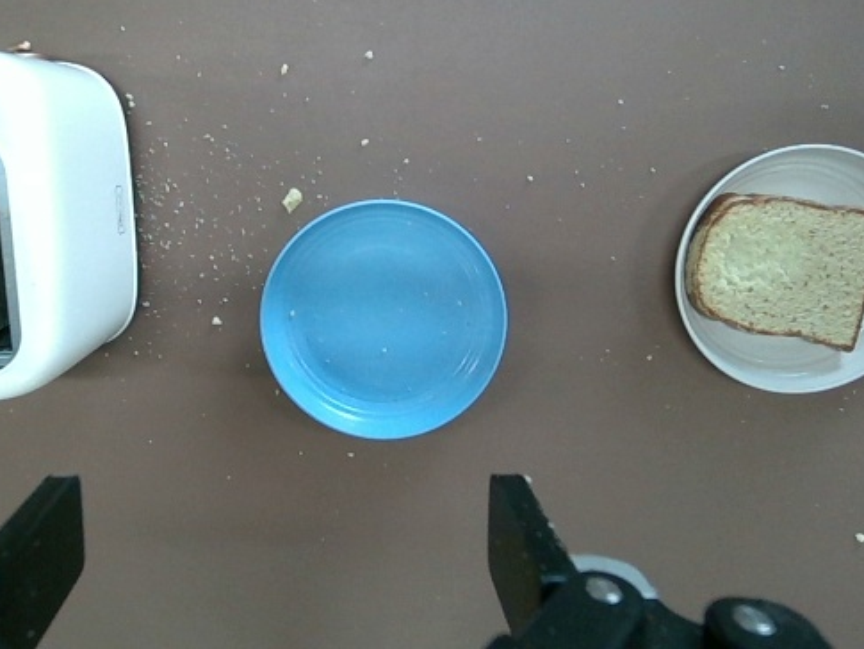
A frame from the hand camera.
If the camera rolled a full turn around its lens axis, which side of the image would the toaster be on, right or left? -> left
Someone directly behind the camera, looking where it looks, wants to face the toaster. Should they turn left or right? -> left
